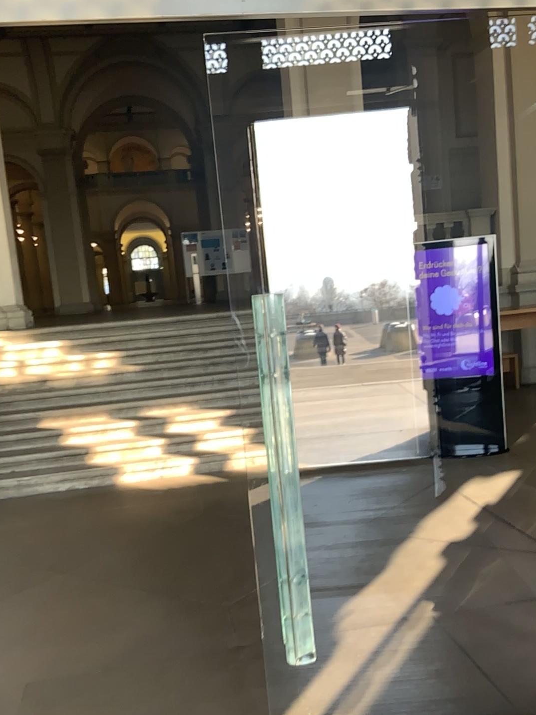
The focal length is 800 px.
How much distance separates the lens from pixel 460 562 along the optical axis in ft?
13.7

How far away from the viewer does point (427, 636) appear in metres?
3.39

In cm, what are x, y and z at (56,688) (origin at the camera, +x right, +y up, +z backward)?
(-85, -134, -323)

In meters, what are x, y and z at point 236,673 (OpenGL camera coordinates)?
(-0.13, -1.29, -3.22)

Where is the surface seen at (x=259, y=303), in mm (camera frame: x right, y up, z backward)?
(-27, 163, -2437)

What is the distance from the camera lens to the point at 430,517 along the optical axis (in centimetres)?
490

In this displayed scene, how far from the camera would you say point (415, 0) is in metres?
2.21

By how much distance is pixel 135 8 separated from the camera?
214 cm

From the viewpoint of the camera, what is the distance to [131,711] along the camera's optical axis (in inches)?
118

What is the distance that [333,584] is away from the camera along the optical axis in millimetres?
4092

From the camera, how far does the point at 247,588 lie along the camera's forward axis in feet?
13.6

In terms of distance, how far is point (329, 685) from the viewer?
304cm
